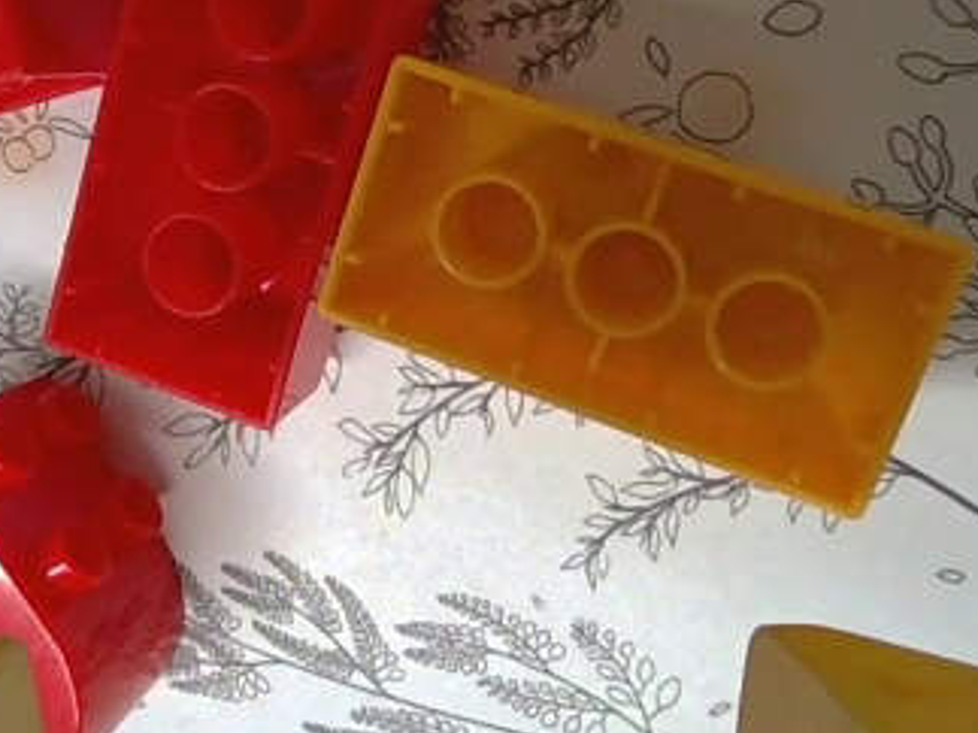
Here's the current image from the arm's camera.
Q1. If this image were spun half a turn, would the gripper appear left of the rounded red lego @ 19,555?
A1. yes

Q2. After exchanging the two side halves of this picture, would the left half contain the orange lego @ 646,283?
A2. yes

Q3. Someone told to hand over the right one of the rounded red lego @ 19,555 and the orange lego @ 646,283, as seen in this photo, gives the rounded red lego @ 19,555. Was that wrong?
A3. yes

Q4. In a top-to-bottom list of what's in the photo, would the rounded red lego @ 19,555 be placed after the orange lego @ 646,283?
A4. yes

